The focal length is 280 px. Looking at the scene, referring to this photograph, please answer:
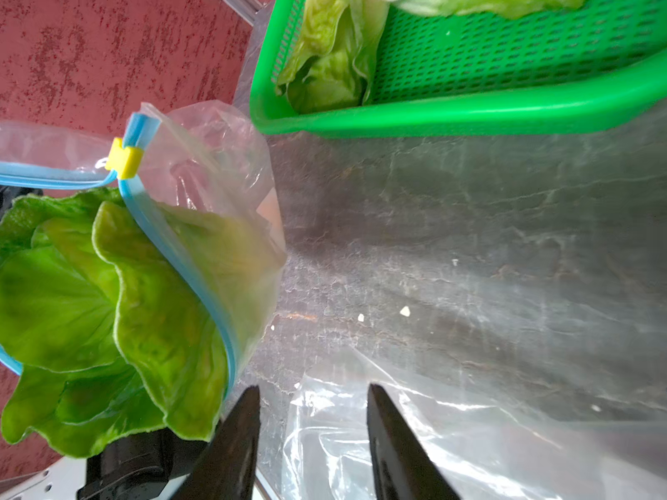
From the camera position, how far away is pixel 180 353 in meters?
0.108

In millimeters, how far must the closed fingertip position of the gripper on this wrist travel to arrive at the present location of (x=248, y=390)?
22

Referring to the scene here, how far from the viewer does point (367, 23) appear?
27.0 centimetres

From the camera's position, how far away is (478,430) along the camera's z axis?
216 mm

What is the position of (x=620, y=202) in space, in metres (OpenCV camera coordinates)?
(0.178, -0.028, 0.192)

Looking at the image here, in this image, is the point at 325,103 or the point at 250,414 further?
the point at 325,103

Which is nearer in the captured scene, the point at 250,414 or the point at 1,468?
the point at 250,414

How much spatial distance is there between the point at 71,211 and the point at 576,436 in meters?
0.294

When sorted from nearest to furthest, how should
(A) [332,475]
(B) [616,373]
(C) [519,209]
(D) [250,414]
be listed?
(D) [250,414] < (B) [616,373] < (C) [519,209] < (A) [332,475]

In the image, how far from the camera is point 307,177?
1.281ft

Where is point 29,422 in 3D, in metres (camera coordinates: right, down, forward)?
(-0.134, 0.071, 0.112)

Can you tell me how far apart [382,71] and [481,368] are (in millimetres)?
301

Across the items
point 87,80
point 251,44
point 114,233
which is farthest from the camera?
point 251,44

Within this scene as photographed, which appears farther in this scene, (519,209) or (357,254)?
(357,254)

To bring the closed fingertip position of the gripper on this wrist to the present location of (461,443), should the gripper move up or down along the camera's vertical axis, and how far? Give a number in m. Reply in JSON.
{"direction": "down", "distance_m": 0.085}

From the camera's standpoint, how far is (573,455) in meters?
0.185

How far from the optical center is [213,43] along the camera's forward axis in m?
0.599

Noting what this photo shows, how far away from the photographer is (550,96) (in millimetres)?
139

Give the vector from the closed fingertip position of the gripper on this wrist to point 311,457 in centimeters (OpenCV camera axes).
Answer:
(-1.7, 15.7, 20.6)

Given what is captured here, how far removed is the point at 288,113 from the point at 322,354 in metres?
0.274

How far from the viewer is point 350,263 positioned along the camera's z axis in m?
0.316

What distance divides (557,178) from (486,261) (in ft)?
0.231

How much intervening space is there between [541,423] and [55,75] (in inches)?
29.42

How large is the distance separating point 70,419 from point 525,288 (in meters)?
0.273

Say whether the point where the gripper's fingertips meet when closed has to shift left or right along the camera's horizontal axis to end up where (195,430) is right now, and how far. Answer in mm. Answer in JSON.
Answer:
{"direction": "left", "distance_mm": 48}

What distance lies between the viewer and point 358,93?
29.1 cm

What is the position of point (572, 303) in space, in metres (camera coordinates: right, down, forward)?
(0.153, 0.032, 0.198)
